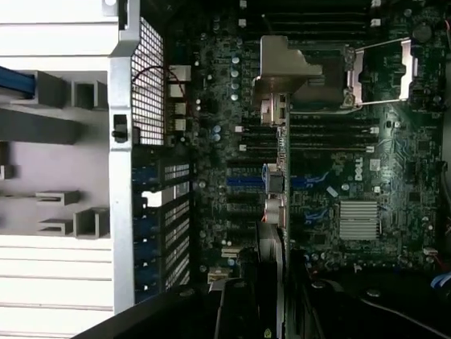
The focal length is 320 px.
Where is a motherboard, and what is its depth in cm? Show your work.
Pixel: (357, 133)
Edge pixels: (180, 140), (440, 140)
Size in pixels = 440 - 180 = 260 px
Physical size ~ 29.4 cm
Distance from the camera = focal length * physical size / size in pixels = 320 * 29.4 / 260 = 36.2 cm
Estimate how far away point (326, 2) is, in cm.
35.0
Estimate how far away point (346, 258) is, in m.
0.365
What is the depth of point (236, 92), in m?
0.362
